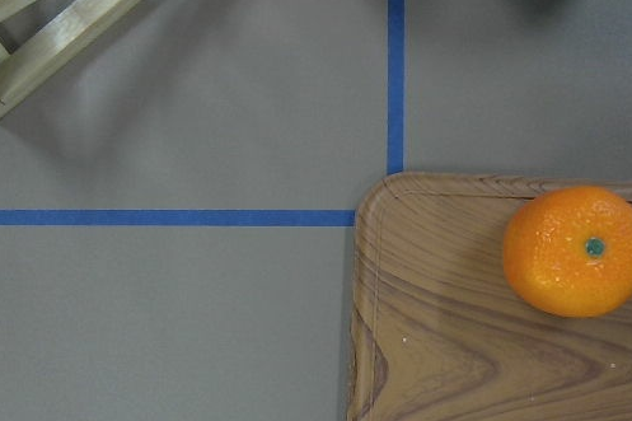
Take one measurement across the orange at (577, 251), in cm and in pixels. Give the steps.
Actual size ≈ 6.7 cm
Edge pixels: (577, 186), (577, 316)
Apparent size = 316 − 186 = 130 px
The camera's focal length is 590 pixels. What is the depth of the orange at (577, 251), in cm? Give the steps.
Distance = focal length × actual size / apparent size = 590 × 6.7 / 130 = 30.4 cm
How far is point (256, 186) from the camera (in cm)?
36.7
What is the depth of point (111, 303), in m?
0.37
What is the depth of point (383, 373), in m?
0.35
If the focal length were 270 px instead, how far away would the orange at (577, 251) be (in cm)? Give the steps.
Distance = focal length × actual size / apparent size = 270 × 6.7 / 130 = 13.9 cm
